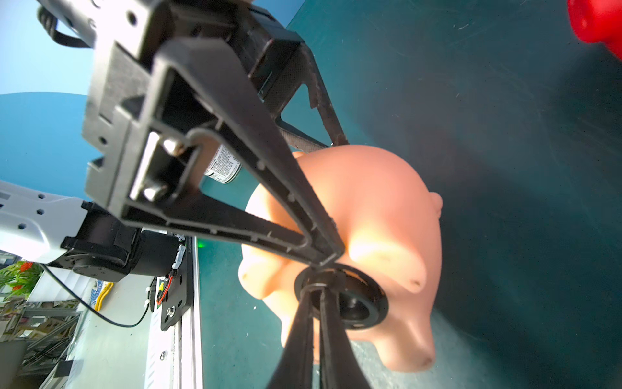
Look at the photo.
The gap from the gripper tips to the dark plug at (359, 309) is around 2.2 cm.
